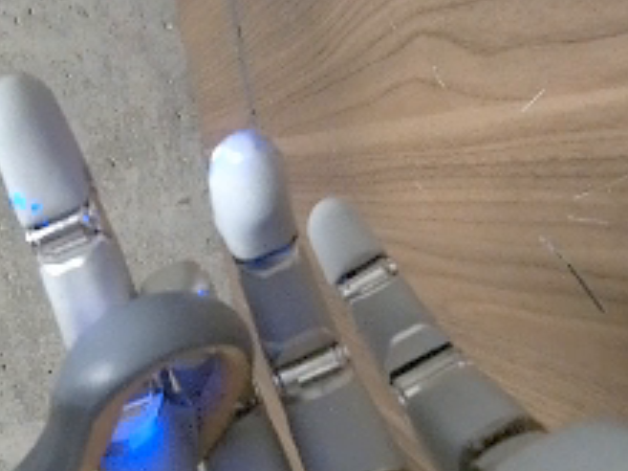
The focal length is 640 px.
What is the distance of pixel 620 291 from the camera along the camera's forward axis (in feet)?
0.808

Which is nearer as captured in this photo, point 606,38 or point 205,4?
point 606,38

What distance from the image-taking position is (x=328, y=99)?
43.7 centimetres

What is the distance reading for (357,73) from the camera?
0.396 metres

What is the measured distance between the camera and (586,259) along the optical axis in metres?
0.257

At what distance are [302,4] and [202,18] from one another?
262 mm

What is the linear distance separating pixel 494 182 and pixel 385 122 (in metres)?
0.092

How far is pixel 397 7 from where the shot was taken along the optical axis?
1.133 feet

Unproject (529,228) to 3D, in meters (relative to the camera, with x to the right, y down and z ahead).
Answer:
(0.082, 0.000, 0.283)

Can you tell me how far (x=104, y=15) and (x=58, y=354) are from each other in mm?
368

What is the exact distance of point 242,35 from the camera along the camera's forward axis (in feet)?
1.876

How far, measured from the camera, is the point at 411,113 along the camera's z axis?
0.351m

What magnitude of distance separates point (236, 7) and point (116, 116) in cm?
25.5

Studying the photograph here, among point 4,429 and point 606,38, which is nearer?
point 606,38

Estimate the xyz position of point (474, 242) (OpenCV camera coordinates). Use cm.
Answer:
(7.0, 0.6, 31.8)

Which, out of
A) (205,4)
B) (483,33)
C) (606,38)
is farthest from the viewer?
(205,4)

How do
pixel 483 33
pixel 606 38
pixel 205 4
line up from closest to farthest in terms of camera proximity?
pixel 606 38 < pixel 483 33 < pixel 205 4

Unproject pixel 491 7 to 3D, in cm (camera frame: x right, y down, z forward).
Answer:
(6.3, -7.7, 28.3)

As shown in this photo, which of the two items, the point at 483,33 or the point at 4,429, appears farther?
the point at 4,429

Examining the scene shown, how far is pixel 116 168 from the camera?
76.1 centimetres

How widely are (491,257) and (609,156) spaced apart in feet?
0.247

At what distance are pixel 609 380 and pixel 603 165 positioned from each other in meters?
0.072

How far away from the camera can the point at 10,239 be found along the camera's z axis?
28.27 inches
